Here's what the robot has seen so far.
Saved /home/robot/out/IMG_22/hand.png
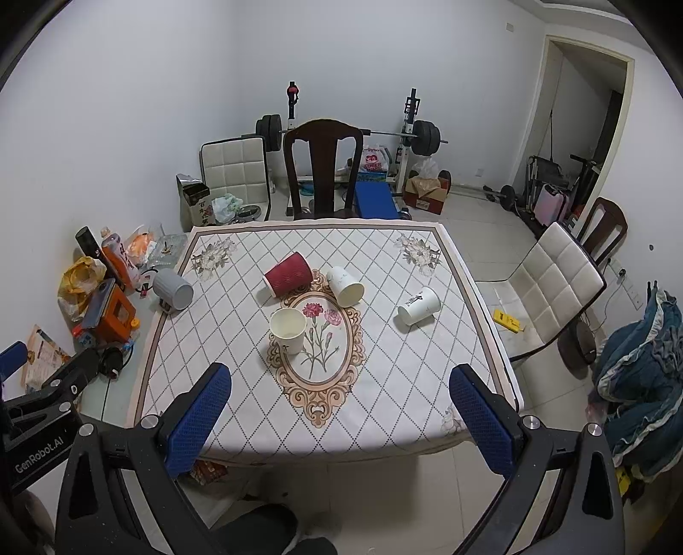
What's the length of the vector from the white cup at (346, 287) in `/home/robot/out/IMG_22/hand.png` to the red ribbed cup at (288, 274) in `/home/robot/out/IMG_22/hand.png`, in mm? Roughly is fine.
143 mm
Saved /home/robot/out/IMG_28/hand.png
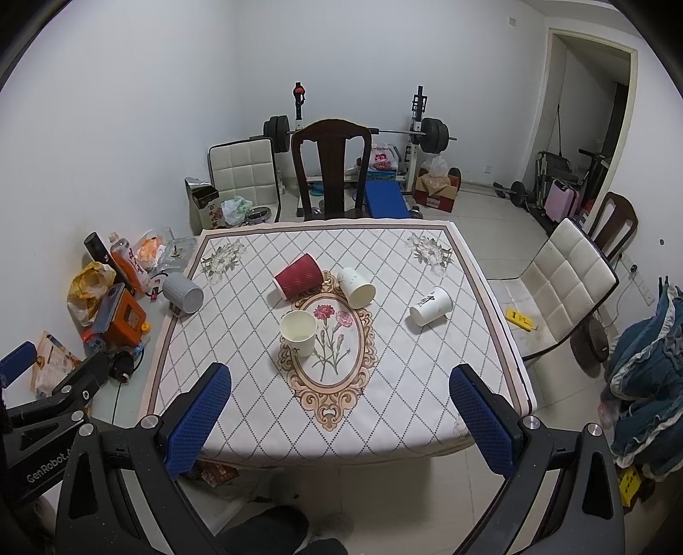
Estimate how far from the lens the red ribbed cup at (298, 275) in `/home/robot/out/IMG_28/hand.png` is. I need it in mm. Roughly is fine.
620 mm
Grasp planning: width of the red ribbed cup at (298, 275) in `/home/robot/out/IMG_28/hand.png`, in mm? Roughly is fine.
110 mm
